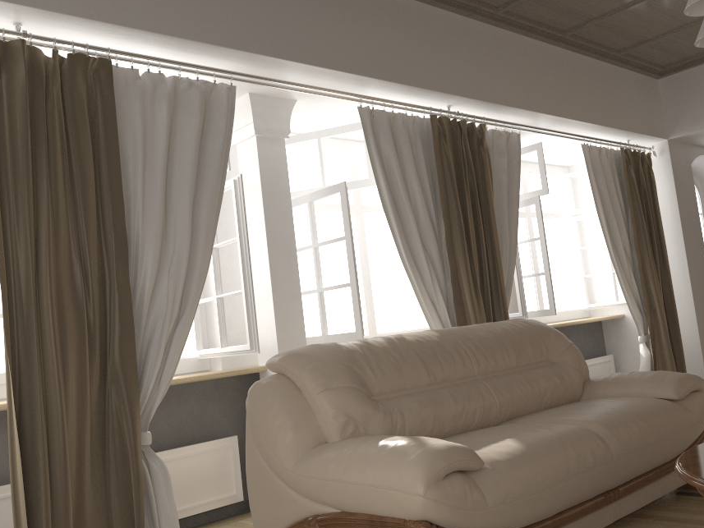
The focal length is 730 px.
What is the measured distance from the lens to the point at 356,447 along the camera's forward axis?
244cm

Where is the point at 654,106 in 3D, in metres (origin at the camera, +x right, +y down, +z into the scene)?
(2.66, -1.39, 6.34)

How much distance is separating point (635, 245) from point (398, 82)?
2.91 meters

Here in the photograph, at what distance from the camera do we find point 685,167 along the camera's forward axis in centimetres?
659

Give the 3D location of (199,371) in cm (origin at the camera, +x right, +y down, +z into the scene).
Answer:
(-87, 61, 419)

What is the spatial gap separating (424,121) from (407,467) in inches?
109

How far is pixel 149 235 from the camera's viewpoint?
10.4 feet

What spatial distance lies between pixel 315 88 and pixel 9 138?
1.61 meters

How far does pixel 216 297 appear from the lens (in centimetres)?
391

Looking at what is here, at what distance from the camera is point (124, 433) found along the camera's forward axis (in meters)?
2.94

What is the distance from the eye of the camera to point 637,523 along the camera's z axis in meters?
3.04

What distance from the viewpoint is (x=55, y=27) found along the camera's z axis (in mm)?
2987

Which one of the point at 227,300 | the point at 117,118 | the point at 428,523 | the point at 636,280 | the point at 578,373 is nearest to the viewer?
the point at 428,523

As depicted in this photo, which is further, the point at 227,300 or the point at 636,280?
the point at 636,280

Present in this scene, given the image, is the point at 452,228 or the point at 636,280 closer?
the point at 452,228

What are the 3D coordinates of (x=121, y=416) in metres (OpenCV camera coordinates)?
(-0.93, 0.61, 2.94)

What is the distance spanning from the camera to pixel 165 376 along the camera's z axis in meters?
3.13

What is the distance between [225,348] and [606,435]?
1.96 metres

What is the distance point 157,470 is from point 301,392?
2.40 ft

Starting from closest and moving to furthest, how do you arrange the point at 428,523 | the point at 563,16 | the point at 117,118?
the point at 428,523
the point at 117,118
the point at 563,16

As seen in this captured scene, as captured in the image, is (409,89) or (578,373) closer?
(578,373)

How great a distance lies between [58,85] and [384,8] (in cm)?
197

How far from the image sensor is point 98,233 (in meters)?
3.03
